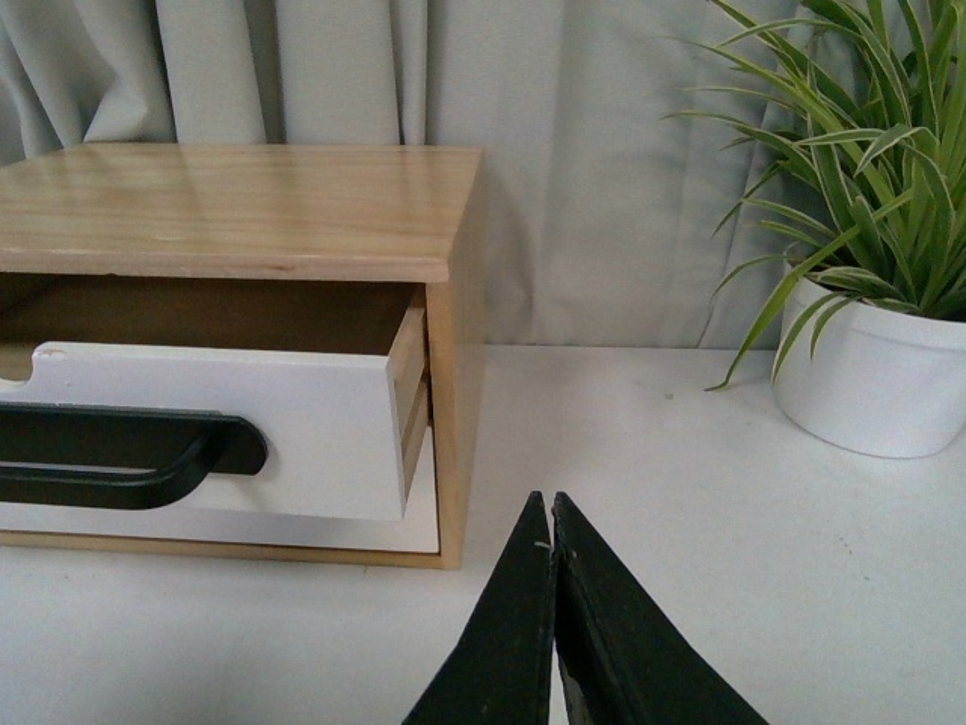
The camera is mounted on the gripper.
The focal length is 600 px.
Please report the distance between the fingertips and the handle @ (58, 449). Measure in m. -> approximately 0.231 metres
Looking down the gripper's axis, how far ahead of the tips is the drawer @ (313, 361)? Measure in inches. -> approximately 4.6 inches
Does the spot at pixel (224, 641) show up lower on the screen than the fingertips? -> yes
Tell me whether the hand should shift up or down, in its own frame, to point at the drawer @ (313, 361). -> down
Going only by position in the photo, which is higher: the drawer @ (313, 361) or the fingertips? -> the drawer @ (313, 361)
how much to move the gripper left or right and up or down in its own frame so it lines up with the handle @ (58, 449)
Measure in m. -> 0.182 metres left; 0.080 metres down
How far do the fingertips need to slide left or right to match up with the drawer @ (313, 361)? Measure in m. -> 0.071 metres left
